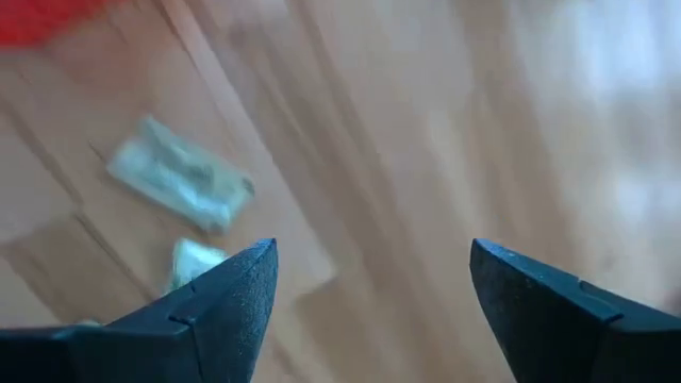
In the tool frame, what's the up-or-down component of the offset to the red basket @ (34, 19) from the tool axis? Answer in centimeters.
About 7.3 centimetres up.
gripper has to go left to reach the red basket?
yes
What's the remaining forward stroke to the red basket? Answer in centimeters.
I'd say 6.7 centimetres.
